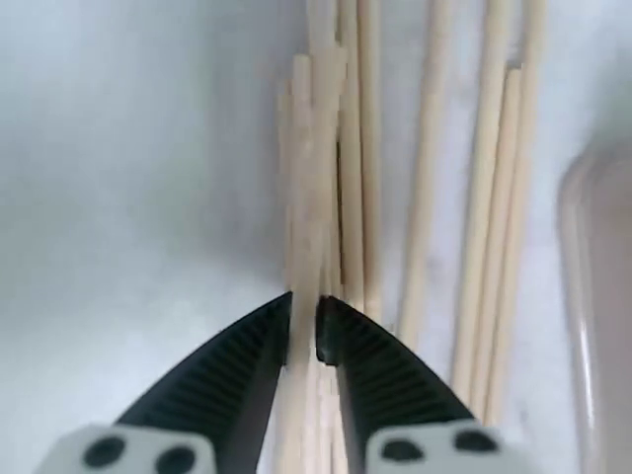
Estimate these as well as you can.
Estimate the distance between the camera and the loose chopsticks seen at x=423, y=197. Don't guess: give null if it isn't shown.
Answer: Close to 5.5 inches.
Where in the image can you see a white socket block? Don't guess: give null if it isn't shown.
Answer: null
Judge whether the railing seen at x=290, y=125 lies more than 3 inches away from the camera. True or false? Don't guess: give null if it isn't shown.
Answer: null
